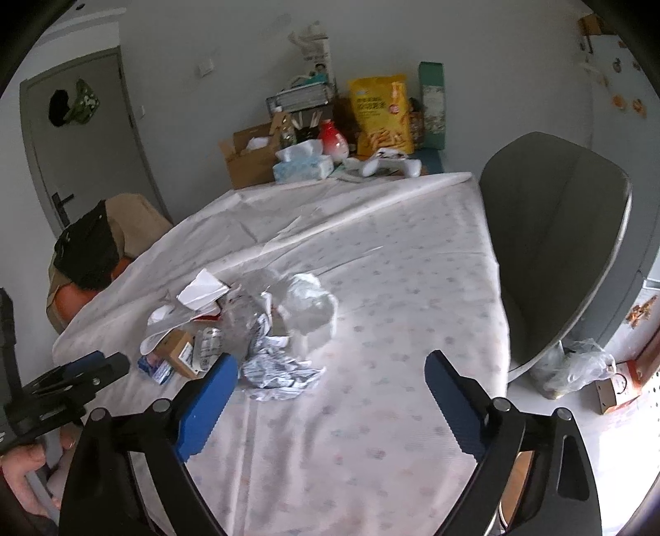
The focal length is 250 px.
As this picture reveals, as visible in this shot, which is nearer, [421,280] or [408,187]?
[421,280]

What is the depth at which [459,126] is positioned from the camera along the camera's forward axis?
0.754 m

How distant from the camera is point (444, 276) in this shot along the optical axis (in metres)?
0.279

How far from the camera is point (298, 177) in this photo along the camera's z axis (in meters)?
0.606

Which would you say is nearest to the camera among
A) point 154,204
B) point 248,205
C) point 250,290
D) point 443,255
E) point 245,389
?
point 245,389

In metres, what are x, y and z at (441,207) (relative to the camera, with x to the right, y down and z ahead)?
(0.201, -0.137, 0.414)

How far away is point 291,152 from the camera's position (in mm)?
603

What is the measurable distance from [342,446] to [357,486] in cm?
3.5

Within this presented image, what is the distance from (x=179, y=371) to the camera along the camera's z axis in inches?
8.60

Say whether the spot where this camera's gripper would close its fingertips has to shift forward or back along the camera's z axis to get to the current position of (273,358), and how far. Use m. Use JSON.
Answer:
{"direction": "forward", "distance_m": 0.044}

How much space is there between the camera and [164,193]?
1.513 m

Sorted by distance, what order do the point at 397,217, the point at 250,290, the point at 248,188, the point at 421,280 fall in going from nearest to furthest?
1. the point at 250,290
2. the point at 421,280
3. the point at 397,217
4. the point at 248,188

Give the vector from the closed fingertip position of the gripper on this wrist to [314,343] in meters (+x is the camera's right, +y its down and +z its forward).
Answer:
(-0.014, 0.012, 0.071)

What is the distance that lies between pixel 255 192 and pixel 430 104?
699 mm

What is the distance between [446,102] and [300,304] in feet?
3.206

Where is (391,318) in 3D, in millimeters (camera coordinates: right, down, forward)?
(61, 36, 247)

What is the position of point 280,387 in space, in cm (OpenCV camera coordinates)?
(-3.8, 8.0, 18.0)

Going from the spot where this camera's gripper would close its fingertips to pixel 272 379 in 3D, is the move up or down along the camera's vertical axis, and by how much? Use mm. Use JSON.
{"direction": "down", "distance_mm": 36}

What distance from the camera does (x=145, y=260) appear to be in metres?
0.460

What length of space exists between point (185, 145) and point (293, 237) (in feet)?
4.577

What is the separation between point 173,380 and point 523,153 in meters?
0.864

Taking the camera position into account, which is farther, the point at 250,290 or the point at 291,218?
the point at 291,218

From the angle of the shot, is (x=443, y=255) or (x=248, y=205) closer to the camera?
(x=443, y=255)

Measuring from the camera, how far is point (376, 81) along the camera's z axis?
60.4cm

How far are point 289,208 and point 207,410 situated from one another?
0.471 meters

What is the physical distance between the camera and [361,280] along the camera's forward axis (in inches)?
11.70

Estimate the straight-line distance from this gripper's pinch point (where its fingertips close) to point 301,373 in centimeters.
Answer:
7.1
